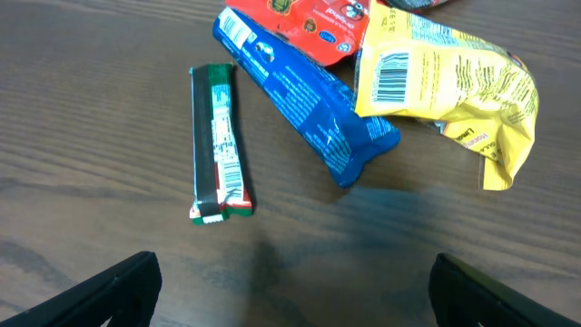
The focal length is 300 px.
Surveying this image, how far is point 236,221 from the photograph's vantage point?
7.53 inches

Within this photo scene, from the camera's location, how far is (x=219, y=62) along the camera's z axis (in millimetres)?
265

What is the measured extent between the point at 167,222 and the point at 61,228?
0.069 metres

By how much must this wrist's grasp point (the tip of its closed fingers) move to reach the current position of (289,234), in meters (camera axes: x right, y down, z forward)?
(-0.001, 0.011, 0.091)

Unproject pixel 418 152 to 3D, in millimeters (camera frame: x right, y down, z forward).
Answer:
(93, -9, 215)

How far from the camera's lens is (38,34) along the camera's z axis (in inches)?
11.32

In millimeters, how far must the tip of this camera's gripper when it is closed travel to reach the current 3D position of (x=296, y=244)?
89

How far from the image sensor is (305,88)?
0.196 metres

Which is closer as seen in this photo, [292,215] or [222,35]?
[292,215]

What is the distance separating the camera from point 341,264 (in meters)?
0.177

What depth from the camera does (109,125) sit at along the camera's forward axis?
0.231 meters

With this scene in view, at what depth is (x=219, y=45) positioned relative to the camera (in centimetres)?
27.6

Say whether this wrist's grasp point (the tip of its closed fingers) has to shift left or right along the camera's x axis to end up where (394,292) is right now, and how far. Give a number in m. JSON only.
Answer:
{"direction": "right", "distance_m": 0.060}

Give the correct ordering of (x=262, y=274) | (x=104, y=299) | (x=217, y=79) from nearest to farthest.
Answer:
(x=104, y=299)
(x=262, y=274)
(x=217, y=79)

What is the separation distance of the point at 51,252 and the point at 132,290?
0.147 metres

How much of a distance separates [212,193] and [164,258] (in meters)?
0.048

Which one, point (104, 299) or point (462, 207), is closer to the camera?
point (104, 299)

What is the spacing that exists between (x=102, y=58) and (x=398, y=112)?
0.869 ft

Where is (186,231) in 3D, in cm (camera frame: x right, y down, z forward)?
(-6.8, 4.3, 18.8)

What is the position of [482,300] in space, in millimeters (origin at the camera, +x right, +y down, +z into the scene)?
(45, 32, 70)

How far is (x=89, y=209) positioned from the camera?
19.6 cm

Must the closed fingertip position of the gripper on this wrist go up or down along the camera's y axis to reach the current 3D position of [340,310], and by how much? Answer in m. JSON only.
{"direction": "down", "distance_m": 0.048}

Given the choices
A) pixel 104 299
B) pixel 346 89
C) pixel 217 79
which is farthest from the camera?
pixel 217 79

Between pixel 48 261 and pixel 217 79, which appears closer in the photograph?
pixel 48 261

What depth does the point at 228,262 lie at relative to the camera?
0.584 feet

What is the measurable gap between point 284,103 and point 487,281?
16.1 cm
